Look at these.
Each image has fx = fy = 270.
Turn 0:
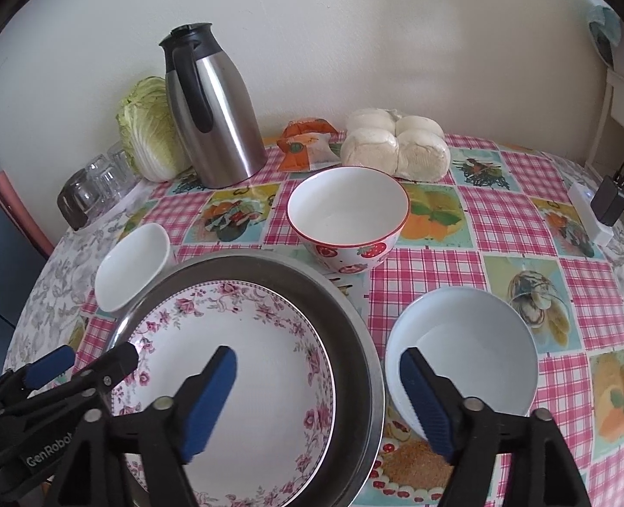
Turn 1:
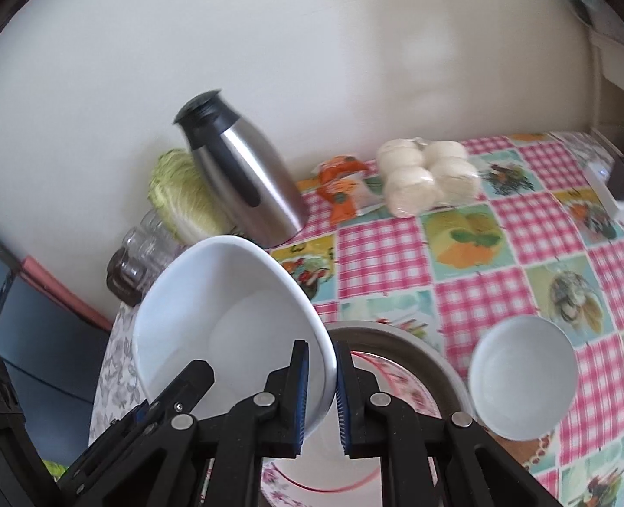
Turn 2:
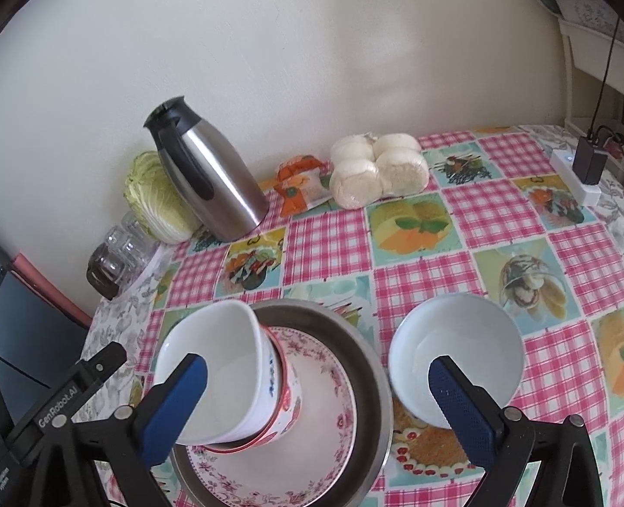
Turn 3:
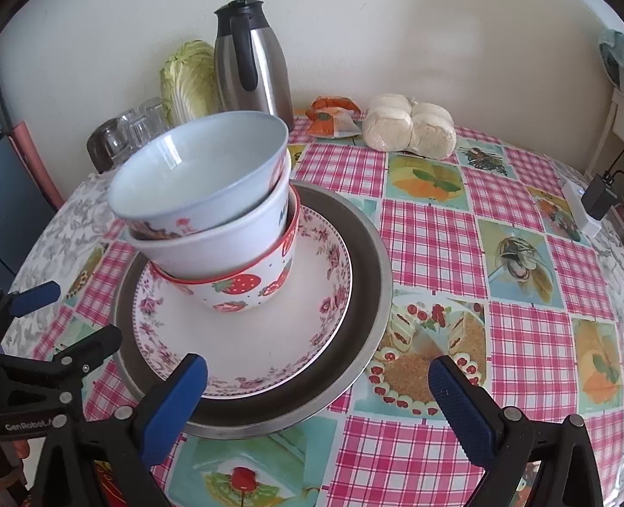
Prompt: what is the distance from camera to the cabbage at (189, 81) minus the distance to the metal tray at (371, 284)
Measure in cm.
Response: The cabbage at (189, 81) is 20.6 cm farther back.

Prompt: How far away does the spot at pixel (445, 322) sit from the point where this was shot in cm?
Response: Close to 21.4 cm.

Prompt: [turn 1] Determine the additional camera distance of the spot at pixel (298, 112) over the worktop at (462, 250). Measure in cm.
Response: About 16.1 cm.

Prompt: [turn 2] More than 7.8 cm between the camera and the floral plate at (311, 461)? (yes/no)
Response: Yes.

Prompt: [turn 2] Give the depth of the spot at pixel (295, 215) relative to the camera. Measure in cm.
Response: The spot at pixel (295, 215) sits about 45.1 cm away.

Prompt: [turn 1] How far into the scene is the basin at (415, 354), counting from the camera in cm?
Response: 20.9 cm.

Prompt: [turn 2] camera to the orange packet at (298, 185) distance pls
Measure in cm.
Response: Maybe 42.5 cm.

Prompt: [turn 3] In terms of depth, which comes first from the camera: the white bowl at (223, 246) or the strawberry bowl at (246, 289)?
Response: Closer: the white bowl

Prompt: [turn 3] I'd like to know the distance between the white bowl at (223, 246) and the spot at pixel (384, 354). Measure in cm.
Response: Best guess: 15.5 cm.

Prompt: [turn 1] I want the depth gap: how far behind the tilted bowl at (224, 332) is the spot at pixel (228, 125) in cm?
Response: Something like 15.6 cm.

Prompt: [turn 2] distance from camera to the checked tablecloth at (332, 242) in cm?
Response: It's about 37.3 cm away.

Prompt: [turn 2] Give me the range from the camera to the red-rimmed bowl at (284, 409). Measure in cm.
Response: It's 16.1 cm away.

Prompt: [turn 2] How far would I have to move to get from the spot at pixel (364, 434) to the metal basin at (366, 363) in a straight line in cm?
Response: Just about 5.6 cm.

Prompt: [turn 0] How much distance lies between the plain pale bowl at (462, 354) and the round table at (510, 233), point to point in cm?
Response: Just about 19.0 cm.

